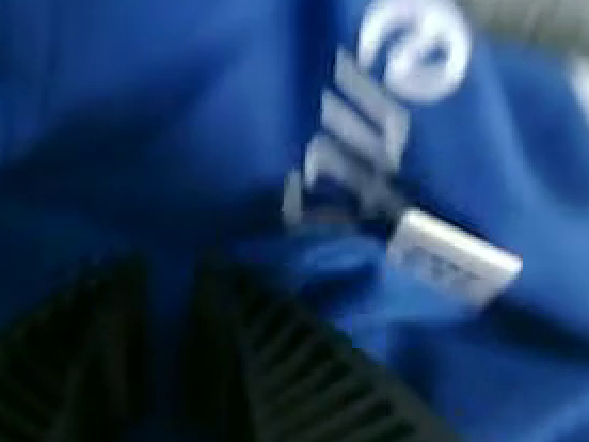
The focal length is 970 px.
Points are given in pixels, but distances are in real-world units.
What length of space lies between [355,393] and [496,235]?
39mm

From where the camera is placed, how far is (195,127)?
0.451 feet

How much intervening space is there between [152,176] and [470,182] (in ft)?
0.146

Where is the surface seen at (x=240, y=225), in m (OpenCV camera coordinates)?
(-0.008, 0.001, 0.139)

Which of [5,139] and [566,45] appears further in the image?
[566,45]

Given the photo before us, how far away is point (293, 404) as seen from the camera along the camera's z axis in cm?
10.2

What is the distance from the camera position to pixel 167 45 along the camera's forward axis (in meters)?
0.134

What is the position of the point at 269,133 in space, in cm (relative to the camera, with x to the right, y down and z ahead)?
(-0.3, -1.2, 13.8)

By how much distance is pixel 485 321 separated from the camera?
0.137 metres

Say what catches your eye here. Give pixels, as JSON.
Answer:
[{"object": "small white tag", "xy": [453, 257]}]

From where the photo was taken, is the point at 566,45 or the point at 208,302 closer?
the point at 208,302

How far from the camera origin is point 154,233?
0.139m

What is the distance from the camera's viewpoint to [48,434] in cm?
9.9

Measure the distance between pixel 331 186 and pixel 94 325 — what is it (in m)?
0.042

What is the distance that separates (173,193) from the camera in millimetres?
138

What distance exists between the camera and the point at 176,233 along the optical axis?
13.9cm
